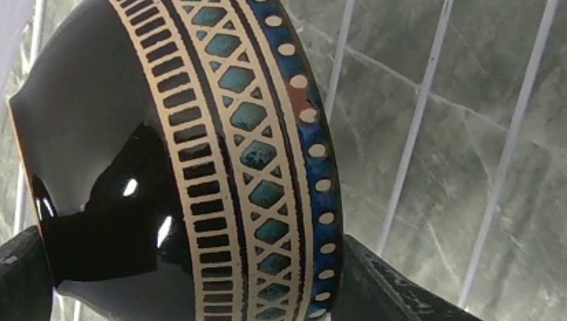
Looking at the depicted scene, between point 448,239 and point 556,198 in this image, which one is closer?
point 556,198

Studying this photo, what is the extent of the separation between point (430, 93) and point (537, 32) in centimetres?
3.8

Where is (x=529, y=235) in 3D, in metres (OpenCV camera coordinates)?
(0.078, 0.024, 0.198)

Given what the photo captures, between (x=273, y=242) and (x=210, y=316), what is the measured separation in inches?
0.87

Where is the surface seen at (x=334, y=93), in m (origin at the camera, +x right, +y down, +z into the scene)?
(0.019, -0.026, 0.234)

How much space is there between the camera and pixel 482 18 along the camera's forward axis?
7.91 inches

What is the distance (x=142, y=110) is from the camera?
0.115m

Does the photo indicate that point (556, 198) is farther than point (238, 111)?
Yes

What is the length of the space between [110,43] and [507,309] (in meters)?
0.156

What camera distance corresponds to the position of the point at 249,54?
0.119 m

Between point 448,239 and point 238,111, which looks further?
point 448,239

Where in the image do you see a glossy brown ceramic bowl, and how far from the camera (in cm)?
[220, 117], 11.4 cm

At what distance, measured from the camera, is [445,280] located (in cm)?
21.5

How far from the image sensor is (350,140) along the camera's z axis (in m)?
0.232

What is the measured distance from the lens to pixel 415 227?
22.0 cm

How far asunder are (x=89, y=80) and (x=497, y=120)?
136 mm

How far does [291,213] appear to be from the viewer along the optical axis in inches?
4.67

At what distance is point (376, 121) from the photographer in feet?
0.738
